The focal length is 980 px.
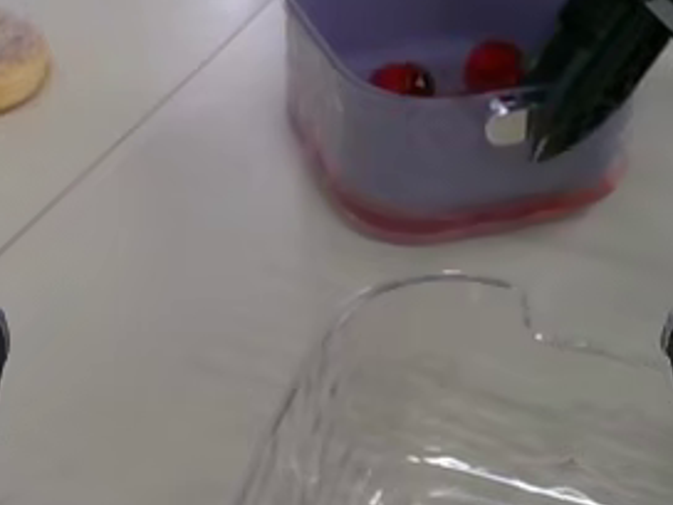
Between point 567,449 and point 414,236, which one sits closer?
point 567,449

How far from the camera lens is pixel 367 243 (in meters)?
0.433

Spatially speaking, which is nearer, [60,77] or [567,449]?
[567,449]

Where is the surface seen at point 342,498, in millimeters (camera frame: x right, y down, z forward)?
(2, 79, 313)

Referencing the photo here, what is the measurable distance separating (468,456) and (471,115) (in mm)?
134

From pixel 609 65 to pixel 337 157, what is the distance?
0.388 feet

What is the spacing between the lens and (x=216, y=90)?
54.2 centimetres

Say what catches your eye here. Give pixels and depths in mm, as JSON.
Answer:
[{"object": "purple colander", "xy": [409, 147], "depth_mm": 398}]

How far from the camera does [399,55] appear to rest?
529mm

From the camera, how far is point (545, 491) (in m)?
0.326

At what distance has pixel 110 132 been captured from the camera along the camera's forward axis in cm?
50.2

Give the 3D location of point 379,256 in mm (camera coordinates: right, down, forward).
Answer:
(18, 1, 424)

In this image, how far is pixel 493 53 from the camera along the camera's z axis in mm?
501

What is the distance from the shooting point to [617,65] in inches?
14.99

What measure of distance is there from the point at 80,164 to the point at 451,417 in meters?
0.235

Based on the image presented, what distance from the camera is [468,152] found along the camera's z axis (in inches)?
15.73

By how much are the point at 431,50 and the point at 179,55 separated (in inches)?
5.88

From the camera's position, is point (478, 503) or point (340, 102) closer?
point (478, 503)
